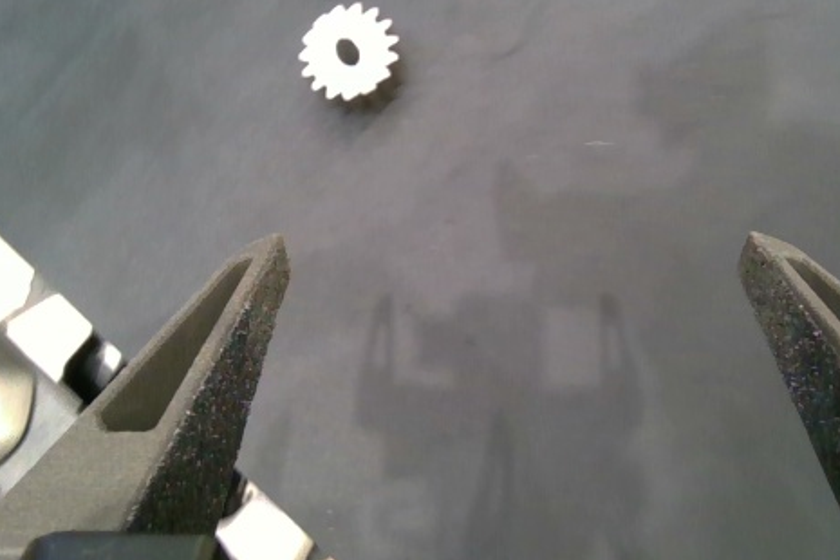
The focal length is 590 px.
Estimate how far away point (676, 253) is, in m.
0.28
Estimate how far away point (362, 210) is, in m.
0.28
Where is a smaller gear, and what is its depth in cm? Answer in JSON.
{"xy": [349, 55], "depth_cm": 26.8}
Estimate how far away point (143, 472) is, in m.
0.07
